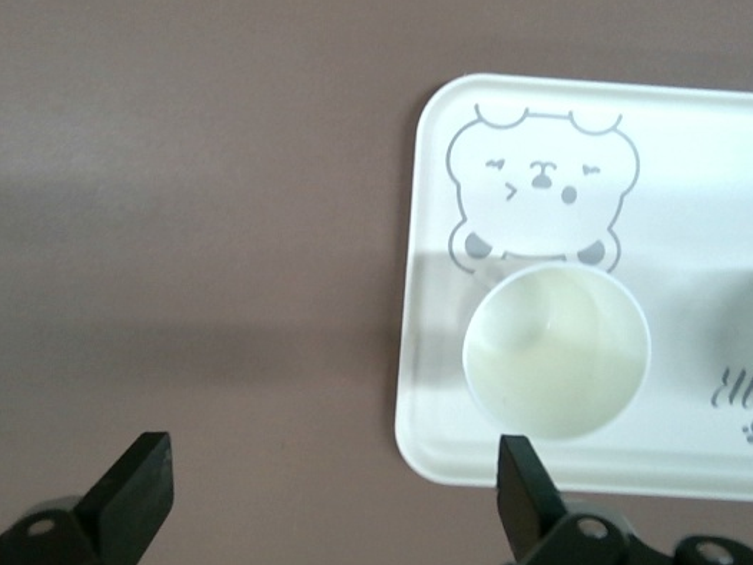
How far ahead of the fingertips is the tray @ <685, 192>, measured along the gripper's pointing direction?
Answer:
Approx. 14.1 cm
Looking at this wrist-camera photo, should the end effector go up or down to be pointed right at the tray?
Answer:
Up
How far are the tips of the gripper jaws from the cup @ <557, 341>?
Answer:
Approx. 18.2 cm
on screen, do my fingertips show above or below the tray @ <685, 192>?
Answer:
Below
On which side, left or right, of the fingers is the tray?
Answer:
Right
